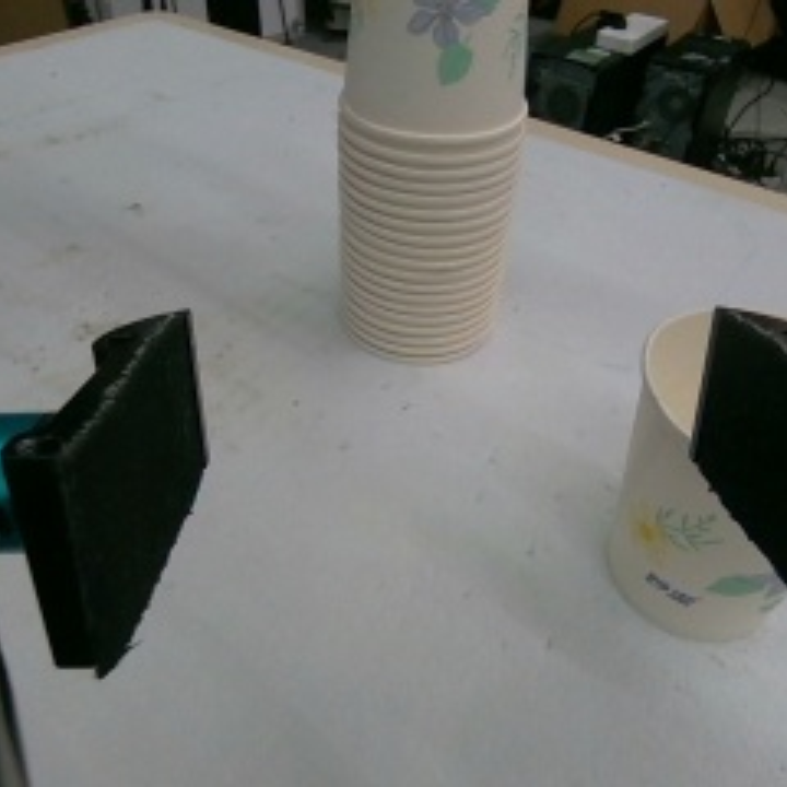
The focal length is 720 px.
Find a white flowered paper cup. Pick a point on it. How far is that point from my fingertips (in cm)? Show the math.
Where the fingertips would meet: pixel (449, 434), depth ≈ 11.2 cm
White flowered paper cup: pixel (434, 54), depth ≈ 22.9 cm
Forward = object depth - fingertip depth = 22.9 - 11.2 = 11.7 cm
Right of the fingertips ≈ 0.5 cm
Down from the fingertips ≈ -11.6 cm
Total distance = √(forward² + right² + down²) = √(11.7² + 0.5² + (-11.6)²) = 16.5 cm
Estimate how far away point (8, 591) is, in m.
0.22
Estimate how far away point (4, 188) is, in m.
0.42
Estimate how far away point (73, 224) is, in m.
0.39
